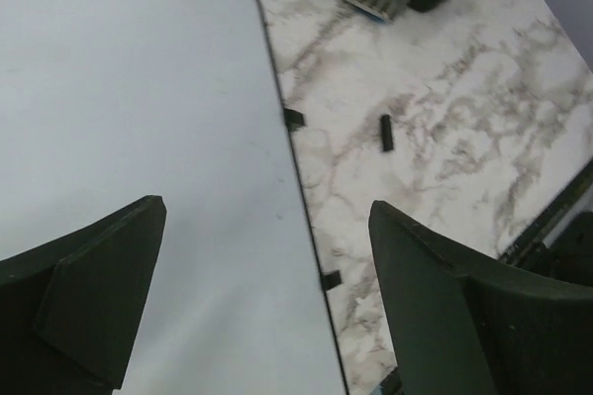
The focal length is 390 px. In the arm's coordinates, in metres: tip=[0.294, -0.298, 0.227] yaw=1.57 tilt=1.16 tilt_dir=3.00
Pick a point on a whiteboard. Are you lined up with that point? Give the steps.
Whiteboard: at (119, 83)
Where the gripper would land if lowered vertically: (213, 234)
Gap right in the image ≈ -0.067 m
Gap up in the image ≈ 0.089 m
Image right, in the arm's axes = (cos(yaw), sin(yaw)) = (cos(1.57), sin(1.57)) = (0.001, 1.000)
Image up, in the arm's axes = (-sin(yaw), cos(yaw)) = (-1.000, 0.001)
Move = gap right × image right + gap up × image up = -0.067 × (0.001, 1.000) + 0.089 × (-1.000, 0.001) = (-0.089, -0.067) m
Goal = tip + move = (0.294, -0.298) + (-0.089, -0.067) = (0.205, -0.365) m
Distance to move = √((-0.089)² + (-0.067)²) = 0.111 m
Lined up (within 0.02 m)? 0.111 ≥ 0.02, so no
